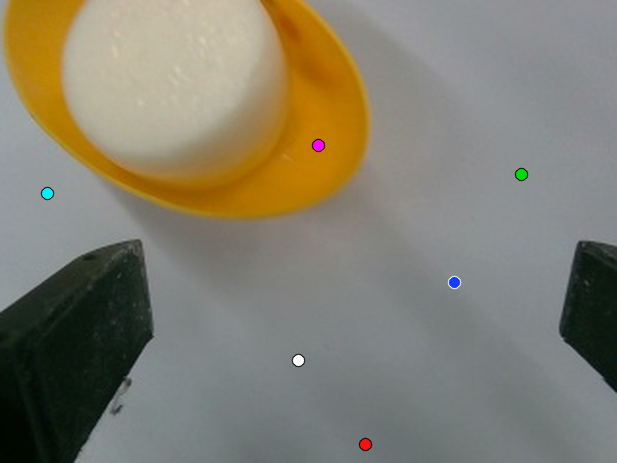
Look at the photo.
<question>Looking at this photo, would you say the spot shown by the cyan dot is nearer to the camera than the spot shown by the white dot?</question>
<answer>no</answer>
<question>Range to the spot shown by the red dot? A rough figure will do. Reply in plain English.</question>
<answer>It's roughly 15 centimeters from the lens.</answer>
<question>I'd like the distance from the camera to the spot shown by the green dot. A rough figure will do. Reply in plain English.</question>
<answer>Looks like 15 centimeters.</answer>
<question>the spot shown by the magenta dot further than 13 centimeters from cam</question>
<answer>yes</answer>
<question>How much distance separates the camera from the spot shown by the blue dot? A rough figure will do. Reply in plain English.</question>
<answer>The camera is 15 centimeters from the spot shown by the blue dot.</answer>
